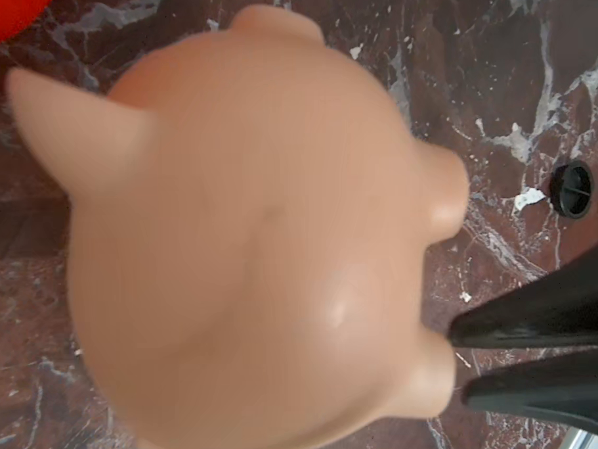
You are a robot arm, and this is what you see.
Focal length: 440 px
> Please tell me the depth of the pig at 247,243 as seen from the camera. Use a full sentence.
The estimated depth of the pig at 247,243 from the camera is 3.6 in.
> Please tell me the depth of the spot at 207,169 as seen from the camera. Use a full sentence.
The estimated depth of the spot at 207,169 from the camera is 3.6 in.
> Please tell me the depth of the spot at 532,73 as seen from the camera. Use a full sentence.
The estimated depth of the spot at 532,73 from the camera is 11.0 in.
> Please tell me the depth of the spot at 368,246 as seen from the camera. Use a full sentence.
The estimated depth of the spot at 368,246 from the camera is 3.9 in.
